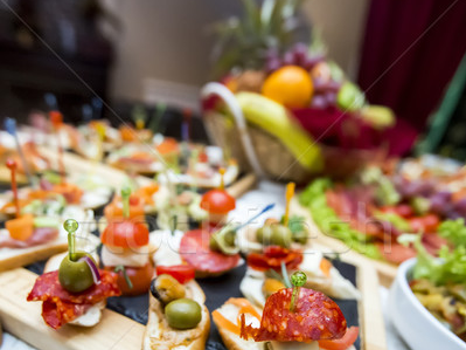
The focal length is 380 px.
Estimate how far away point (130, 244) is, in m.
0.255
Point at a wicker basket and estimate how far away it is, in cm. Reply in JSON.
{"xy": [249, 141], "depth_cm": 46.9}
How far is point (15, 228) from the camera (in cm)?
28.1
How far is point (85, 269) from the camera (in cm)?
23.1
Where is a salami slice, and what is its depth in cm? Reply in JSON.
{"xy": [297, 320], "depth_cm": 20.5}
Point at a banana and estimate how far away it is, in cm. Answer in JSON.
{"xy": [282, 128], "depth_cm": 44.2}
